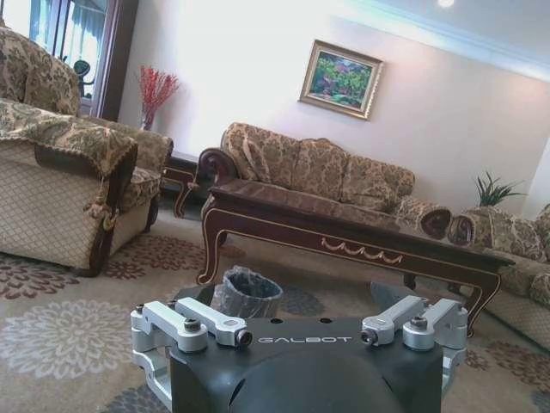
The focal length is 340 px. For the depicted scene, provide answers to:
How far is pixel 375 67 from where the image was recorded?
3.644 meters

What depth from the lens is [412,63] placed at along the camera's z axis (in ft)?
12.086

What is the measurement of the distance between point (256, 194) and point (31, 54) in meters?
1.337

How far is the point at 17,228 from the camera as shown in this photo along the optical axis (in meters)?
1.406

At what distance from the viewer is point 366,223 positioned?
1.773m

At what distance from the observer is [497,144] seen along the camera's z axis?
3928 millimetres

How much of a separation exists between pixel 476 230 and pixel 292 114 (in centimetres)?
211.3

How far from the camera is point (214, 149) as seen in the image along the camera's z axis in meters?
2.704

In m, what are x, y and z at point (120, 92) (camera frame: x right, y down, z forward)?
(-1.584, -1.206, 3.432)

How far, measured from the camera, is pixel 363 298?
7.072 feet

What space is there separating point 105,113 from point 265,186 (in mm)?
1850

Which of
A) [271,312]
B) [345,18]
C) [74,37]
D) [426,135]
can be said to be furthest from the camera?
[426,135]

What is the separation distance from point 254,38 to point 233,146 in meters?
1.358

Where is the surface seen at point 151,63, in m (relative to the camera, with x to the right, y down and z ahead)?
(-1.282, -1.520, 3.470)

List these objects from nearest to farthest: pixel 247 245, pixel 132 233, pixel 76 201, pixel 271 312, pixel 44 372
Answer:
pixel 44 372 < pixel 271 312 < pixel 76 201 < pixel 132 233 < pixel 247 245

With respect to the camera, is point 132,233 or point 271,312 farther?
point 132,233

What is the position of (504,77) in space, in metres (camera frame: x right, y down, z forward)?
(2.591, -1.505, 3.798)

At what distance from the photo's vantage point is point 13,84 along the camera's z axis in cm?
154.2

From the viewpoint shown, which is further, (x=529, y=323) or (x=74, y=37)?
(x=74, y=37)

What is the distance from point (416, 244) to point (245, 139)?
168.3 cm

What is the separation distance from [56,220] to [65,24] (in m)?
2.509

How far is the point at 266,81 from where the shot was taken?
3595 mm

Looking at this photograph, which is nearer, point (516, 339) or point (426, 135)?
point (516, 339)
